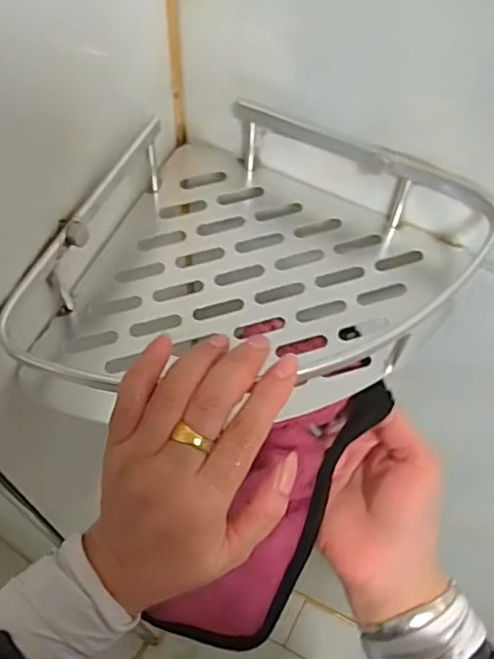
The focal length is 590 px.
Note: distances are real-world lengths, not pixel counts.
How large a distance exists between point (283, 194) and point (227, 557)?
250 mm

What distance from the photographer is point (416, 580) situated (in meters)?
0.32

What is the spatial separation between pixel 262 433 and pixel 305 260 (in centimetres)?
15.1

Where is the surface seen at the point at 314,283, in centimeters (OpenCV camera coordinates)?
(4.2, -2.7, 38.8)

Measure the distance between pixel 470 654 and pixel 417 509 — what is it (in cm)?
8.4

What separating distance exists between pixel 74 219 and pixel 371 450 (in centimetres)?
22.0

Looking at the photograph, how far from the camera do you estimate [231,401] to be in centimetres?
27.9

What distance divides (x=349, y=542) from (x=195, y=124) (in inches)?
11.74

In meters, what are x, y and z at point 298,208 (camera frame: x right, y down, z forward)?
(0.034, -0.077, 0.418)

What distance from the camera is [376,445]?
359 millimetres

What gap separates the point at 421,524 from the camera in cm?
32.7

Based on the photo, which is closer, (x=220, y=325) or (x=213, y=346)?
(x=213, y=346)

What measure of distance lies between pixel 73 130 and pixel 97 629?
260 millimetres

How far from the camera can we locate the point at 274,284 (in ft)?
1.27

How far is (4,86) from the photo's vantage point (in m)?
0.28

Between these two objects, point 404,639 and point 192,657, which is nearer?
point 404,639

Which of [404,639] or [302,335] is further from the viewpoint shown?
[302,335]

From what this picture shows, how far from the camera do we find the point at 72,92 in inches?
12.62

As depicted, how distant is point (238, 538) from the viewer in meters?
0.29

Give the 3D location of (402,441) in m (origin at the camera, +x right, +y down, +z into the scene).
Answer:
(0.091, 0.066, 0.343)

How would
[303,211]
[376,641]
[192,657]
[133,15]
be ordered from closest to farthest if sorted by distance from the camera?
[376,641]
[133,15]
[303,211]
[192,657]

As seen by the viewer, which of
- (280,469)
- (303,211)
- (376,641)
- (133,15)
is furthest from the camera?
(303,211)

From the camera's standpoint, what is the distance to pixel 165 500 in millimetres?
275
